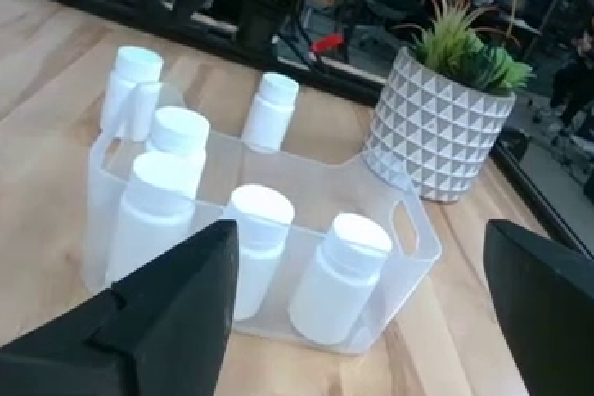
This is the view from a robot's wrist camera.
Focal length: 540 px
If the cap near x=180, y=133 were packed so it is in the same image column as the potted plant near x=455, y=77, would that mean pushing it right?
yes
To check whether a tray fits between them, you run a ruler from the potted plant toward the cap near x=180, y=133. Which way in the picture does it point, right or left?
left
Does reaching the cap near x=180, y=133 with the camera take a longer move than reaching the potted plant?
no
